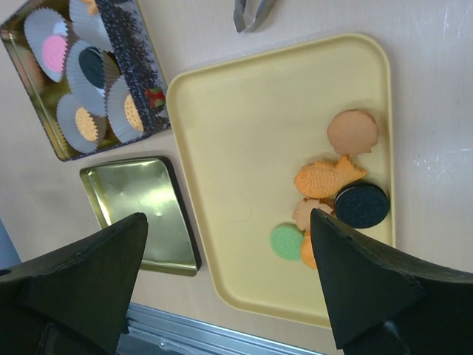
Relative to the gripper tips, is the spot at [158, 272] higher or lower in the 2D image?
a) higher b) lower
b)
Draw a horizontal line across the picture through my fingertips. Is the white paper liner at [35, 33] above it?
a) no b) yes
b)
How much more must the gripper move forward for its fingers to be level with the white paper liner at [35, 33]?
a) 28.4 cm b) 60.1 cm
a)
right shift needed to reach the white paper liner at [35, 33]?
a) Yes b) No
b)
